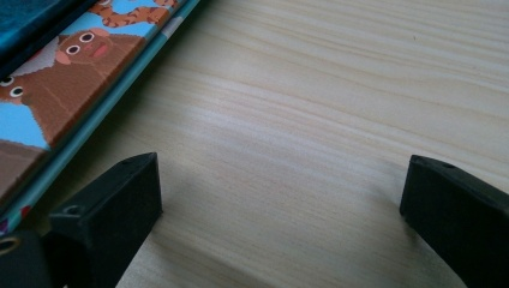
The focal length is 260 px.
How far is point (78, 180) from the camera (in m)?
0.10
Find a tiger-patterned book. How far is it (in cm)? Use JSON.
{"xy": [60, 93], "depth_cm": 8.3}
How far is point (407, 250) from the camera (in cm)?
9.0
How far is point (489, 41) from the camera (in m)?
0.14
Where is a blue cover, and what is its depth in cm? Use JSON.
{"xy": [34, 19], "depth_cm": 9.0}
